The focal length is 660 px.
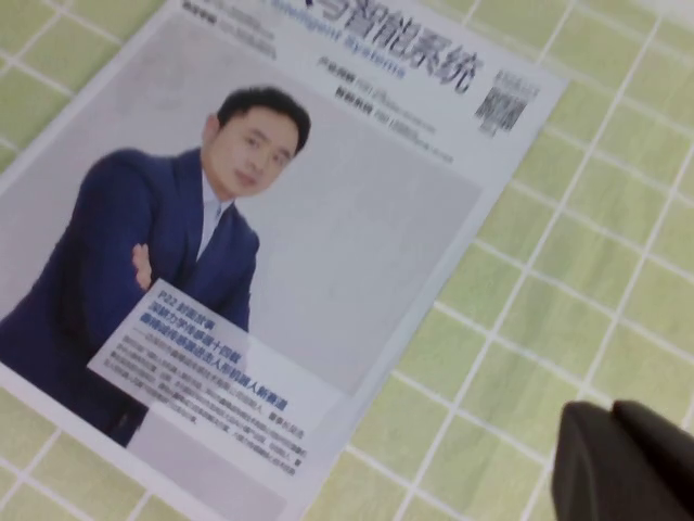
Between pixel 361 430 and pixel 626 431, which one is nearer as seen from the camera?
pixel 626 431

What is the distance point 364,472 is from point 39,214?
0.657ft

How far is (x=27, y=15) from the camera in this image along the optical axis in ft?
1.212

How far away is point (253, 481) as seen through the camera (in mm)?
289

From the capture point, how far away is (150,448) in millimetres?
290

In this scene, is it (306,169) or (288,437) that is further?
(306,169)

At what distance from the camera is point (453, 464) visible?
0.299 m

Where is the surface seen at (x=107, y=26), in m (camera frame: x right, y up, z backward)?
(-0.132, 0.139, -0.370)

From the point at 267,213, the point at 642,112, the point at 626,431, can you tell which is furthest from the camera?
the point at 642,112

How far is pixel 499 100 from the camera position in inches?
14.53

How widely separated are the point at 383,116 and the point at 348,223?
0.067 m

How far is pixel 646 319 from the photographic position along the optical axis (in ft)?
1.086

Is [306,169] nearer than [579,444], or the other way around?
[579,444]

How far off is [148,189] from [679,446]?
0.946 feet

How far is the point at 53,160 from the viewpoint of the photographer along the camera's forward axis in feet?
1.107

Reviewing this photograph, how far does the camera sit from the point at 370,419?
30.3cm

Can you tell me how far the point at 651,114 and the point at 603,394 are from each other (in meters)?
0.165

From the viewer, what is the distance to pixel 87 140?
343mm

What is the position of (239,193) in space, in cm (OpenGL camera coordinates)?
(-5.4, 4.2, -33.8)

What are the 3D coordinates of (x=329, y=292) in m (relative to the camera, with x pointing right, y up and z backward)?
(-0.008, -0.009, -0.323)

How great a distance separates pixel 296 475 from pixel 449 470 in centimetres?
6.9

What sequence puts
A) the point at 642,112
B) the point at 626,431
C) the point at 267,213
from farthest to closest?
1. the point at 642,112
2. the point at 267,213
3. the point at 626,431

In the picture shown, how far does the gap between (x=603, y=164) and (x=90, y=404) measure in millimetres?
287
